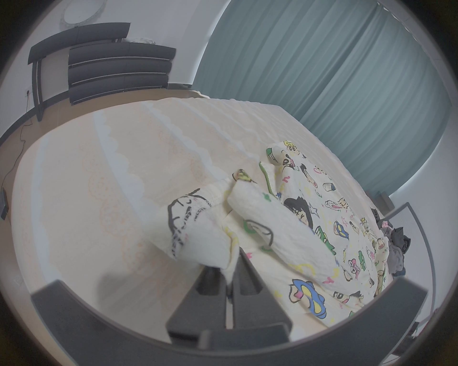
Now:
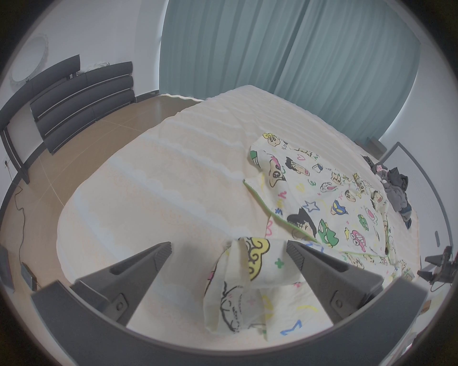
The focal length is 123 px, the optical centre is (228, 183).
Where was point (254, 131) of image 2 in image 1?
[265, 139]
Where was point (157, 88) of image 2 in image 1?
[191, 83]
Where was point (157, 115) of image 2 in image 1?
hidden
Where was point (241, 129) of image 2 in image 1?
[251, 131]
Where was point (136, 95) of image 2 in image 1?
[169, 82]
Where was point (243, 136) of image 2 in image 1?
[250, 138]
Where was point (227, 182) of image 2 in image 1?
[200, 175]
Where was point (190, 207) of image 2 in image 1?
[126, 185]
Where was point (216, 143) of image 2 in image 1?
[213, 132]
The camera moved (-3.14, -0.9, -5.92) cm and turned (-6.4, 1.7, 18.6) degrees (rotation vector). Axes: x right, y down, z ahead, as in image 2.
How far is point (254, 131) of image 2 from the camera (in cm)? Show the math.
In image 1: (265, 139)
Lens distortion: small
Corrected for the turn = (265, 139) rotated by (6.4, -1.7, -18.6) degrees = (244, 114)
Parallax in y = 114 - 131 = -17 px
Pixels from centre = 114 - 183 = -69 px
Depth = (focal length × move down - pixels from centre × move ahead) / parallax = (123 × (-0.9) - (-69) × (-5.92)) / (-17) = (-110.7 - 408.48) / (-17) = -519.18 / (-17) = 30.5 cm
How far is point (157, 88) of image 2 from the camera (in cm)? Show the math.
In image 1: (191, 83)
Lens distortion: too large to triangulate
Estimated depth ≈ 148.1 cm
